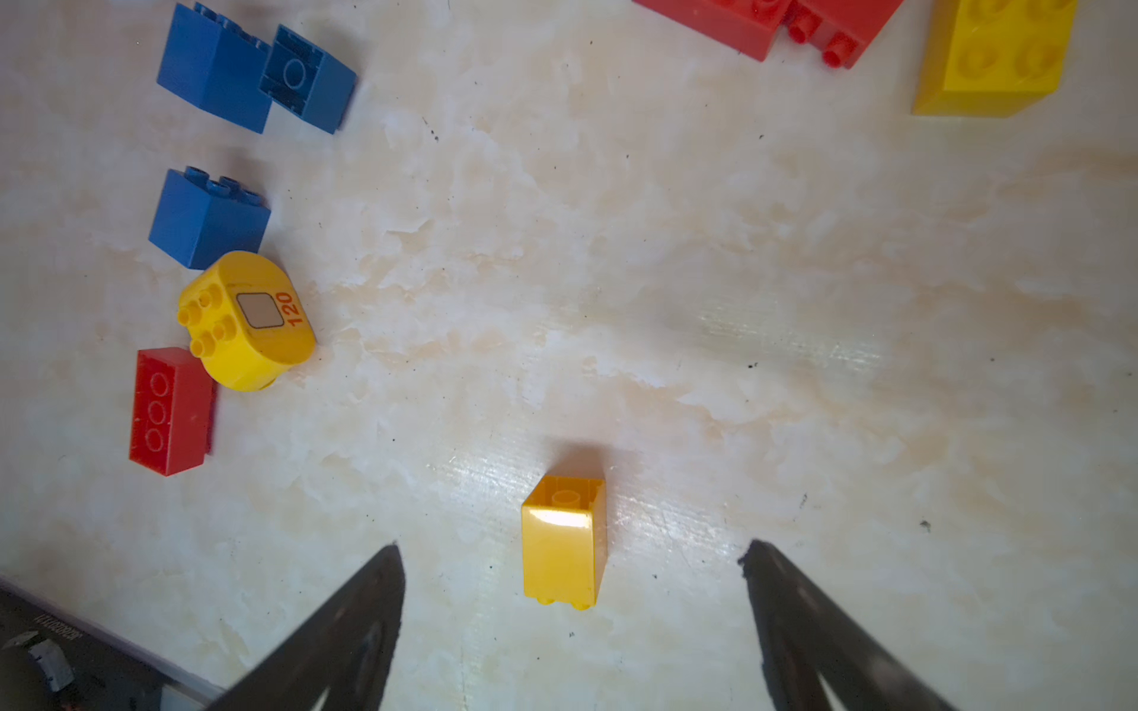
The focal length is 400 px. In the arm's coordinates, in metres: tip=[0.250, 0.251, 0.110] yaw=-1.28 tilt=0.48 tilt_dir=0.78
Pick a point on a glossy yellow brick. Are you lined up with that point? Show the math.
Glossy yellow brick: at (243, 317)
Where the gripper would land: (622, 451)
Gap right in the image ≈ -0.182 m
Gap up in the image ≈ 0.059 m
Image right, in the arm's axes = (cos(yaw), sin(yaw)) = (cos(-1.28), sin(-1.28)) = (0.287, -0.958)
Image up, in the arm's axes = (-sin(yaw), cos(yaw)) = (0.958, 0.287)
Move = gap right × image right + gap up × image up = -0.182 × (0.287, -0.958) + 0.059 × (0.958, 0.287) = (0.004, 0.191) m
New position = tip + move = (0.250, 0.251) + (0.004, 0.191) = (0.254, 0.442) m
Distance to move = √(0.004² + 0.191²) = 0.191 m
Lined up (within 0.02 m)? 0.191 ≥ 0.02, so no
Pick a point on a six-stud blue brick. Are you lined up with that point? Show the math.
Six-stud blue brick: at (211, 218)
Where the gripper would land: (622, 451)
Gap right in the image ≈ -0.209 m
Gap up in the image ≈ 0.106 m
Image right, in the arm's axes = (cos(yaw), sin(yaw)) = (cos(-1.28), sin(-1.28)) = (0.287, -0.958)
Image up, in the arm's axes = (-sin(yaw), cos(yaw)) = (0.958, 0.287)
Move = gap right × image right + gap up × image up = -0.209 × (0.287, -0.958) + 0.106 × (0.958, 0.287) = (0.042, 0.231) m
New position = tip + move = (0.250, 0.251) + (0.042, 0.231) = (0.292, 0.482) m
Distance to move = √(0.042² + 0.231²) = 0.235 m
Lined up (within 0.02 m)? 0.235 ≥ 0.02, so no
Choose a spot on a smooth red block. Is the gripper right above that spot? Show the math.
Smooth red block: at (175, 386)
Where the gripper would land: (622, 451)
Gap right in the image ≈ -0.251 m
Gap up in the image ≈ 0.022 m
Image right, in the arm's axes = (cos(yaw), sin(yaw)) = (cos(-1.28), sin(-1.28)) = (0.287, -0.958)
Image up, in the arm's axes = (-sin(yaw), cos(yaw)) = (0.958, 0.287)
Move = gap right × image right + gap up × image up = -0.251 × (0.287, -0.958) + 0.022 × (0.958, 0.287) = (-0.051, 0.247) m
New position = tip + move = (0.250, 0.251) + (-0.051, 0.247) = (0.199, 0.498) m
Distance to move = √((-0.051)² + 0.247²) = 0.252 m
Lined up (within 0.02 m)? 0.252 ≥ 0.02, so no
